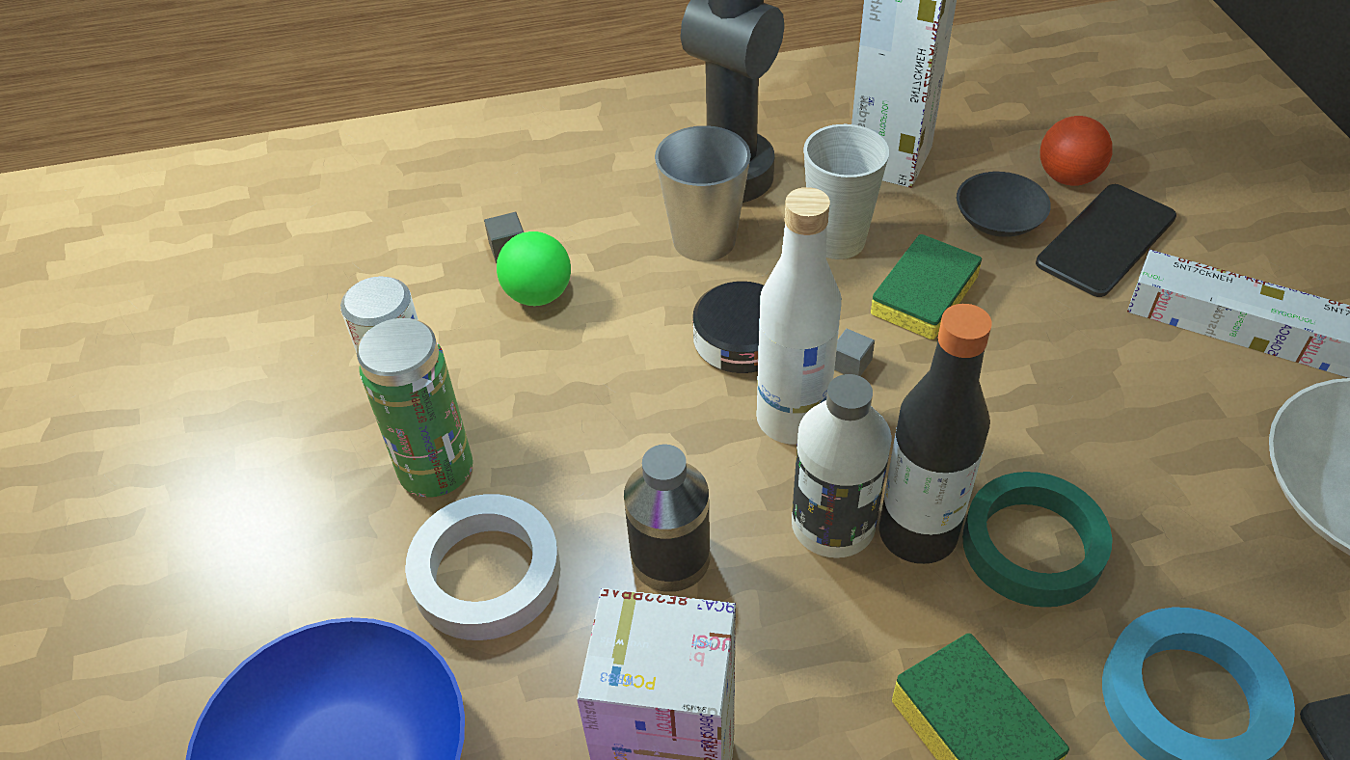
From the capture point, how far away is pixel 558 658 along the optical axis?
0.812m

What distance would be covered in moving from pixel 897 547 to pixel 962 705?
0.141 m

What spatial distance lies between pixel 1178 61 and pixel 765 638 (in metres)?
0.851

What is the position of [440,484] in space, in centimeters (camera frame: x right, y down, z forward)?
(-18.3, 8.2, 89.1)

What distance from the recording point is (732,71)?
1028 millimetres

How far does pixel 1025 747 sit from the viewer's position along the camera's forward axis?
0.720 meters

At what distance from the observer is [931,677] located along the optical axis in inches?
29.67

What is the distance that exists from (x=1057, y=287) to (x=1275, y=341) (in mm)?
183

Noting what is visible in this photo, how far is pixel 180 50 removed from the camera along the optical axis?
2621 mm

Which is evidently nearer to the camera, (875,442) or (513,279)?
(875,442)

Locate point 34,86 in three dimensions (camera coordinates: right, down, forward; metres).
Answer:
(-1.431, -0.656, 2.547)

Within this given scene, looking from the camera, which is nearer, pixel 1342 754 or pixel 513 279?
pixel 1342 754

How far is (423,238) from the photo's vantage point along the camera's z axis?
3.637 ft

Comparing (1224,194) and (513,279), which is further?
(1224,194)

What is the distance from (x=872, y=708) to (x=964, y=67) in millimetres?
772

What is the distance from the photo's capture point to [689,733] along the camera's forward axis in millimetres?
604

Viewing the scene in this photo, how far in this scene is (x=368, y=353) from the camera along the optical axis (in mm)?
806
